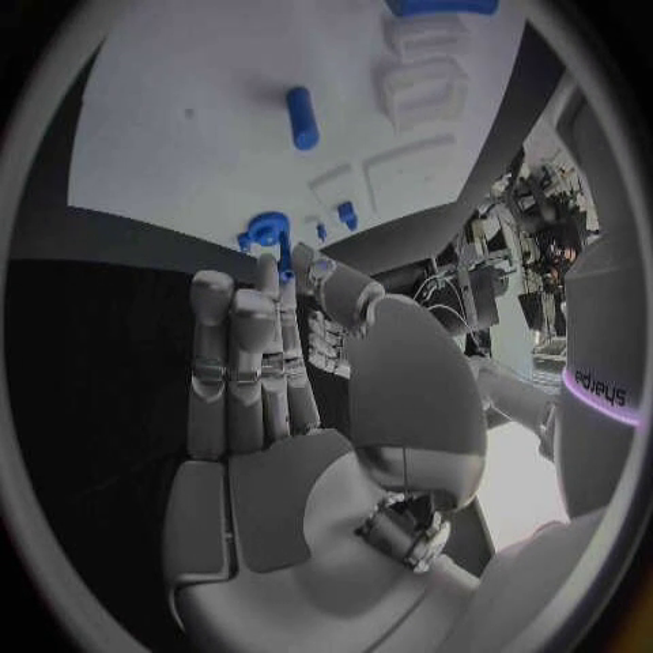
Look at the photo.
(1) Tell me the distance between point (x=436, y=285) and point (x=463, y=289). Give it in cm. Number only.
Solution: 23.9
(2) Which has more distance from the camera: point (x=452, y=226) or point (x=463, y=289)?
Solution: point (x=463, y=289)
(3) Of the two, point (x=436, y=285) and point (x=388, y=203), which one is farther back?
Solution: point (x=436, y=285)
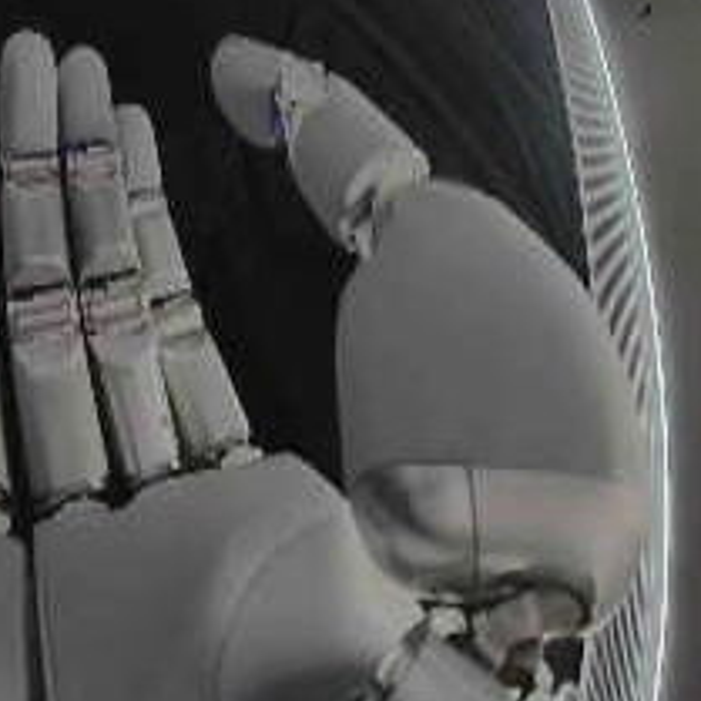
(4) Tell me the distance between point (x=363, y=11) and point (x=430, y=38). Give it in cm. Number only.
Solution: 29.9
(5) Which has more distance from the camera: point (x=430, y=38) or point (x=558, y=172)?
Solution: point (x=558, y=172)
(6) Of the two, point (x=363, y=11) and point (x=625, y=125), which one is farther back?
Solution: point (x=625, y=125)
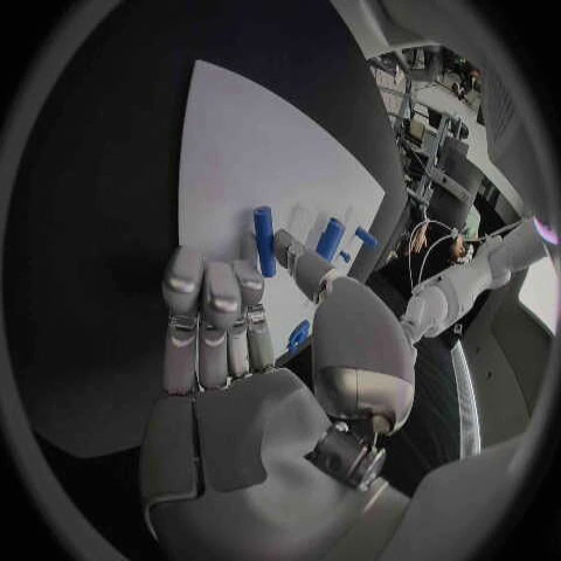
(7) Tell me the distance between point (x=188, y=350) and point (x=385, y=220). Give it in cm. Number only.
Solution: 53.8
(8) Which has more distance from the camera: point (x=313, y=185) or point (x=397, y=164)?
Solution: point (x=397, y=164)
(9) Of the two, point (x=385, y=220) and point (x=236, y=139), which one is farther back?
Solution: point (x=385, y=220)
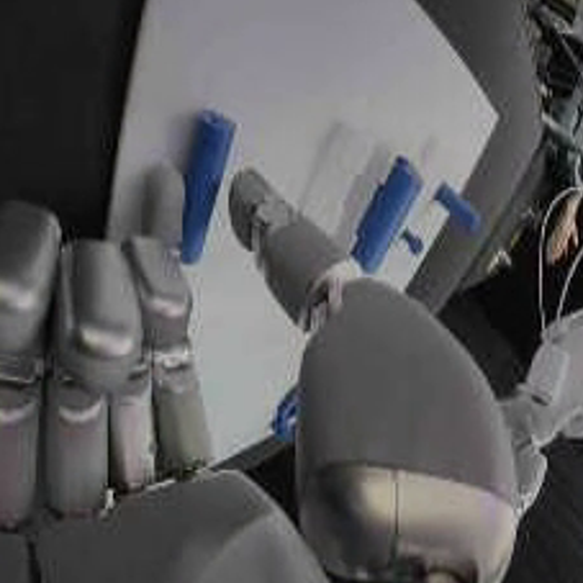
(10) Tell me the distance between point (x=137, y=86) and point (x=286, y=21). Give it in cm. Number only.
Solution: 6.3
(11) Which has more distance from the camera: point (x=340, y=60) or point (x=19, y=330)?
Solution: point (x=340, y=60)
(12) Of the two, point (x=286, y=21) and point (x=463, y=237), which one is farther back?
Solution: point (x=463, y=237)
